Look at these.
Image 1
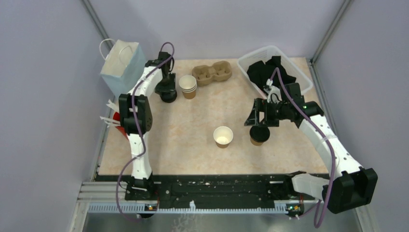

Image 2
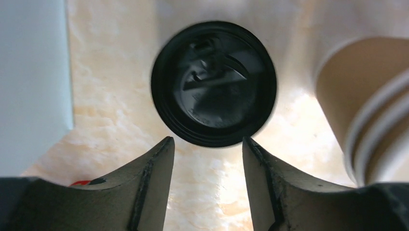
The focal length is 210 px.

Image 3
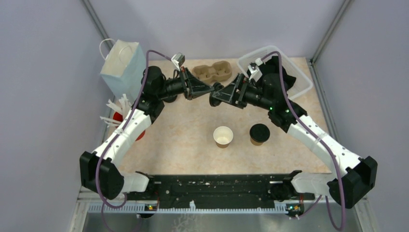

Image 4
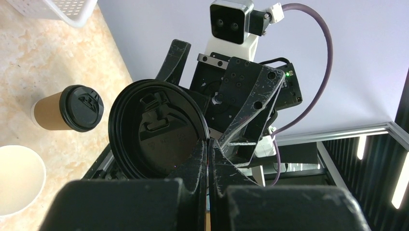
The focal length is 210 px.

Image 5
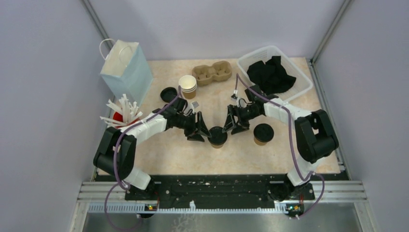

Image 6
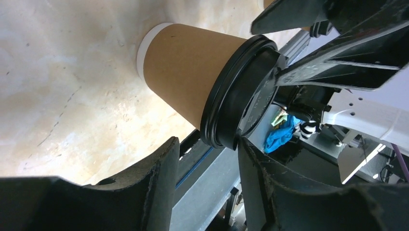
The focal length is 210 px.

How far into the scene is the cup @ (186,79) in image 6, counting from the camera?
Approximately 14.0cm.
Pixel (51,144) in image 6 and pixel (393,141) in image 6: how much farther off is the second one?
Approximately 21.6cm.
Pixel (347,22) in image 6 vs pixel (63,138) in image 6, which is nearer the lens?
Pixel (63,138) in image 6.
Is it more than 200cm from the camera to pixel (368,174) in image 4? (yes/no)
Yes.
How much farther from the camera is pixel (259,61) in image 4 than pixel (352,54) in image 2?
61.4cm.
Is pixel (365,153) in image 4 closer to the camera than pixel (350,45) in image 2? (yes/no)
No.
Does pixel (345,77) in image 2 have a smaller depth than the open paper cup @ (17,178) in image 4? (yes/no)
Yes.
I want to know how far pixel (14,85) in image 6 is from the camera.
Approximately 11.5cm.
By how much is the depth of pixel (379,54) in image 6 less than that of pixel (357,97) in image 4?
64.2cm.
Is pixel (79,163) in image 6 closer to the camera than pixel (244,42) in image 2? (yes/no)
No.
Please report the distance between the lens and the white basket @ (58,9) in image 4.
Approximately 35.5cm.
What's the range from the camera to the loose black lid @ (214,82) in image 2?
Approximately 15.6cm.
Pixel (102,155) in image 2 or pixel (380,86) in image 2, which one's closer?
Pixel (380,86) in image 2.
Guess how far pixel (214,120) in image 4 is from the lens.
Approximately 24.5cm.
